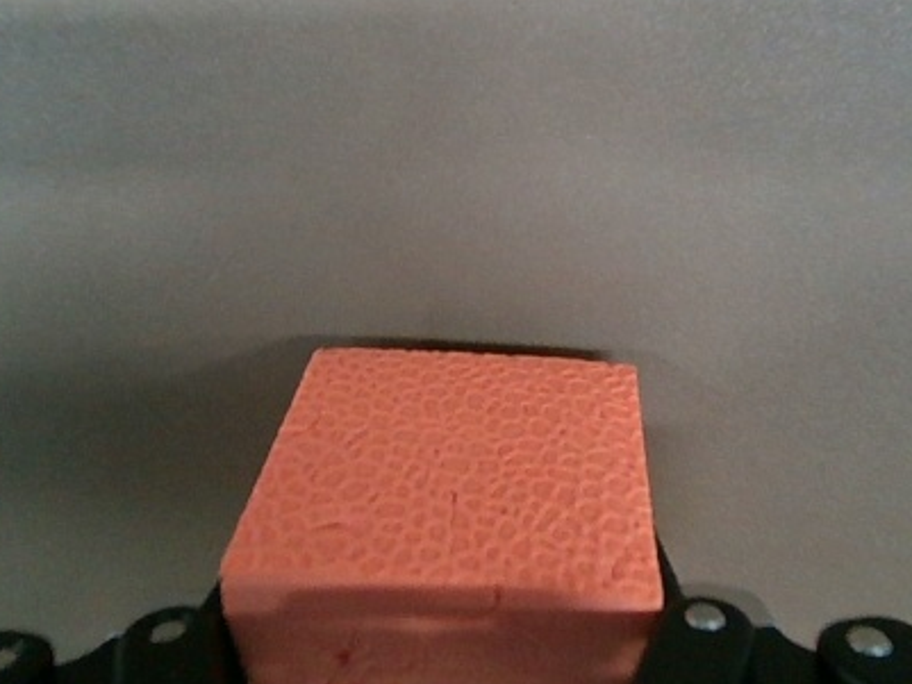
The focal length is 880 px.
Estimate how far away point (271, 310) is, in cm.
17.6
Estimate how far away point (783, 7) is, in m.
0.16
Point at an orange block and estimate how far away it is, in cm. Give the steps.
Position in the image: (444, 587)
Endpoints: (228, 552), (656, 552)
Span in pixels = 656 − 228 = 428 px
Actual span ≈ 5.7 cm
Distance = focal length × actual span ÷ span in pixels = 880 × 5.7 ÷ 428 = 11.7 cm
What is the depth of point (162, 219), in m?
0.17
